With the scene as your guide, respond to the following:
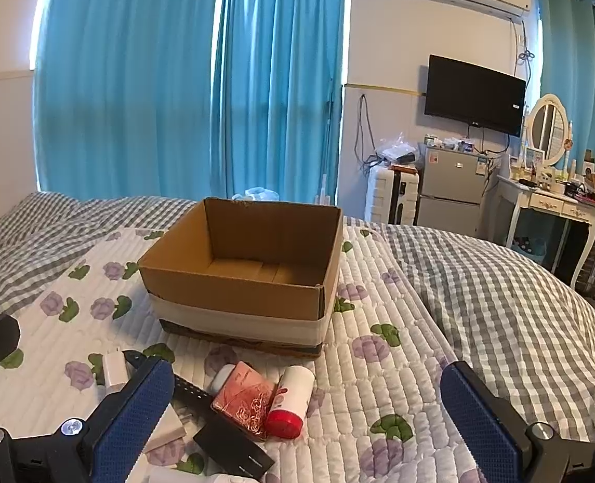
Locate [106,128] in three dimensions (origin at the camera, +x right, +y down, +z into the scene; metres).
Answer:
(-0.861, -0.526, 1.202)

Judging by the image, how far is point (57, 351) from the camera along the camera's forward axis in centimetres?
29.1

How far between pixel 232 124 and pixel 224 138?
0.411 feet

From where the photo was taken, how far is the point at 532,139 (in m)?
1.68

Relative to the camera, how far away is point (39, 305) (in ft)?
1.01

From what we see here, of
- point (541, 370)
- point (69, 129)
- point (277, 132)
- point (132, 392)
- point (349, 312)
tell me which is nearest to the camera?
point (132, 392)

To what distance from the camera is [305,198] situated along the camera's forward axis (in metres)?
2.39

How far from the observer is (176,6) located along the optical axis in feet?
4.68

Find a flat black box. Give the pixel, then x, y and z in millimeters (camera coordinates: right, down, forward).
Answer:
[234,448], at (-55, 174, 227)

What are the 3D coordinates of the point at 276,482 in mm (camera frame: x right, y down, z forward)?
(-20, 208, 220)

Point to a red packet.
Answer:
[243,400]

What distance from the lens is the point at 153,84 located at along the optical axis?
56.16 inches

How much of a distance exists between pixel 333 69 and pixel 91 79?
1588 mm

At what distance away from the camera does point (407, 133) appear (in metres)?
2.00

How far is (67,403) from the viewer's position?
0.25 m

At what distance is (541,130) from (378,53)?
124.7cm

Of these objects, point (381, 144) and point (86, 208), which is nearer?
point (86, 208)

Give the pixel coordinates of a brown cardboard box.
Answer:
[247, 272]

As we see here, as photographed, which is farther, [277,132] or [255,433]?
[277,132]

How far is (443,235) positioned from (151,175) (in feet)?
4.85

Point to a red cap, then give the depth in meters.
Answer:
[286, 424], 0.260 meters
